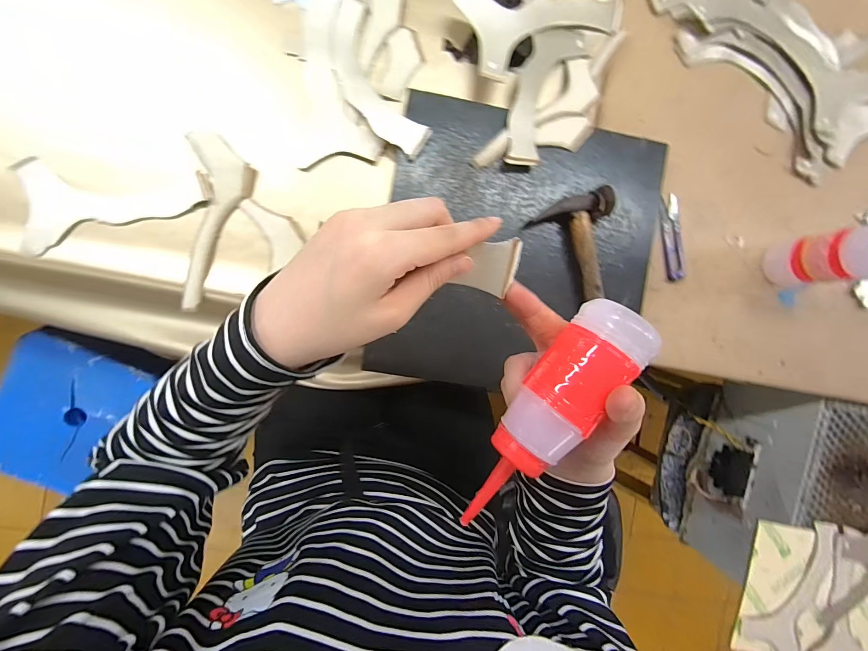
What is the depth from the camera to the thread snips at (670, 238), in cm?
44.3
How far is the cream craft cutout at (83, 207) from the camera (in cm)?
38.8
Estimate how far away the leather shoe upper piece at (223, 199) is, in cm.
39.6
